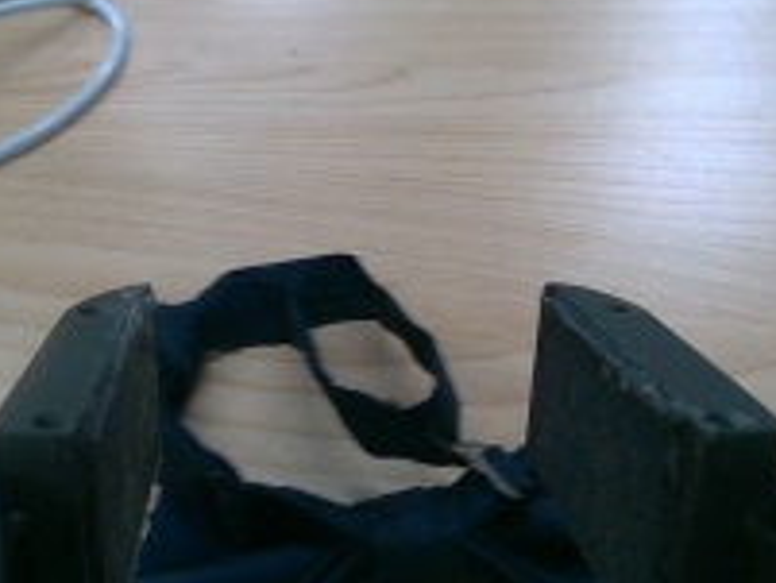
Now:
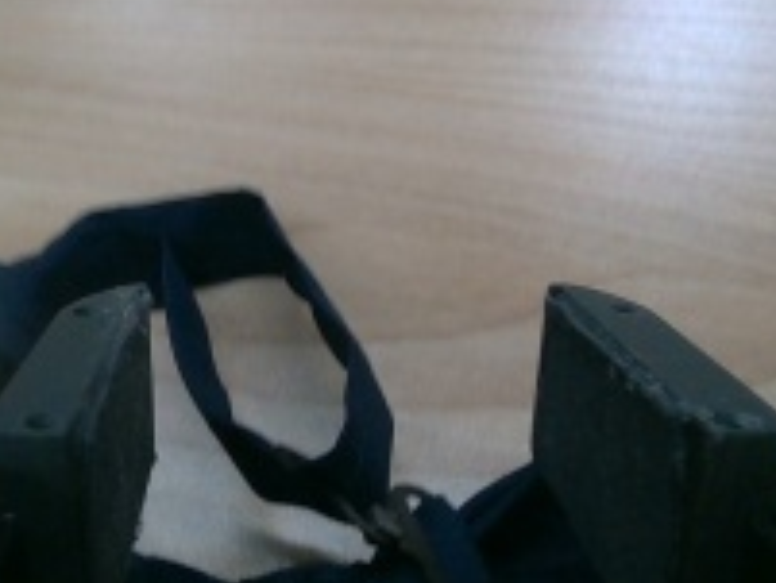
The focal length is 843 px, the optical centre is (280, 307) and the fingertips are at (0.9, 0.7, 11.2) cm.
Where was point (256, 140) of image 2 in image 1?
[341, 227]
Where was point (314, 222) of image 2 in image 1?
[389, 282]
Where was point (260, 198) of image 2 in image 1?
[354, 260]
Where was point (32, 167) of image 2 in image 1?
[171, 249]
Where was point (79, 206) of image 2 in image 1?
[211, 275]
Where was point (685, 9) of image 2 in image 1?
[657, 132]
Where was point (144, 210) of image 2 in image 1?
[270, 268]
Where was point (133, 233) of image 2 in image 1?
[263, 284]
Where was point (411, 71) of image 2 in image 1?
[454, 177]
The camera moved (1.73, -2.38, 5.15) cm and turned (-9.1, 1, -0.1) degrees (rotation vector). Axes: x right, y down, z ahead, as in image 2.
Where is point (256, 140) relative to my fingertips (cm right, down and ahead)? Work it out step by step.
Same point in image 1: (341, 227)
Lens distortion: small
Corrected for the turn = (341, 227) rotated by (9.1, -1, 0.1) degrees = (328, 89)
Disparity in x = 328 − 256 = 72 px
Pixels from centre = 328 − 280 = 48 px
Depth = (focal length × move right − pixels from centre × move ahead) / disparity = (843 × 1.73 − 48 × 5.15) / 72 = (1458.39 − 247.2) / 72 = 1211.19 / 72 = 16.8 cm
Right of the camera = (x − centre x) × depth / focal length = (256 − 280) × 16.8 / 843 = -0.5 cm
Down from the camera = (y − centre y) × depth / focal length = (140 − 307) × 16.8 / 843 = -3.3 cm
Offset = (right, down, depth) − fingertips = (-0.5, -3.3, 16.8) − (0.9, 0.7, 11.2) = (-1.4, -4.0, 5.6) cm
Between the fingers? no
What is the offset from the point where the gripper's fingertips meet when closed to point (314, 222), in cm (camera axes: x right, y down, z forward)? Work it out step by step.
Same point in image 1: (389, 282)
Lens distortion: small
Corrected for the turn = (389, 282) rotated by (9.1, -1, 0.1) degrees = (376, 147)
Disparity in y = 147 − 222 = -75 px
Pixels from centre = 147 − 307 = -160 px
Depth = (focal length × move down − pixels from centre × move ahead) / disparity = (843 × (-2.38) − (-160) × 5.15) / (-75) = (-2006.34 − (-824)) / (-75) = -1182.34 / (-75) = 15.8 cm
Right of the camera = (x − centre x) × depth / focal length = (314 − 280) × 15.8 / 843 = 0.6 cm
Down from the camera = (y − centre y) × depth / focal length = (222 − 307) × 15.8 / 843 = -1.6 cm
Offset = (right, down, depth) − fingertips = (0.6, -1.6, 15.8) − (0.9, 0.7, 11.2) = (-0.3, -2.3, 4.6) cm
Between the fingers? no
